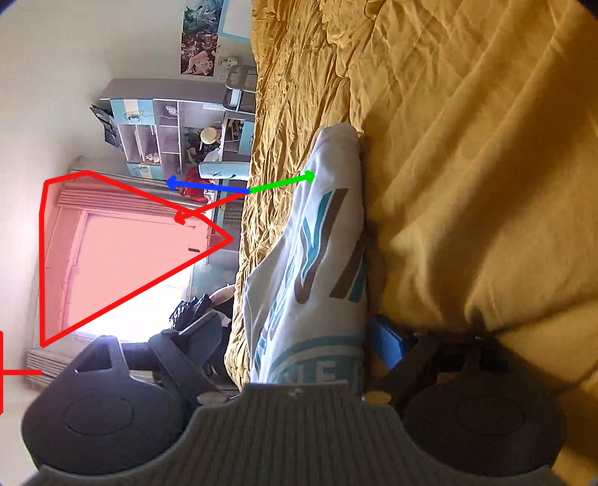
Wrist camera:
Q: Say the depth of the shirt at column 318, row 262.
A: 17 centimeters
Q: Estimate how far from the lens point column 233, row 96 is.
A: 172 centimeters
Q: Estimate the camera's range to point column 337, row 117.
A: 30 centimeters
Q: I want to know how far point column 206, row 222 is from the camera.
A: 267 centimeters
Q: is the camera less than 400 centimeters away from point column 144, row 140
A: yes
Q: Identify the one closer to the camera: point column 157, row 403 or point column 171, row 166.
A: point column 157, row 403
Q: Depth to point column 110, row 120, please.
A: 207 centimeters
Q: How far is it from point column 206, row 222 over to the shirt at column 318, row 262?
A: 266 centimeters
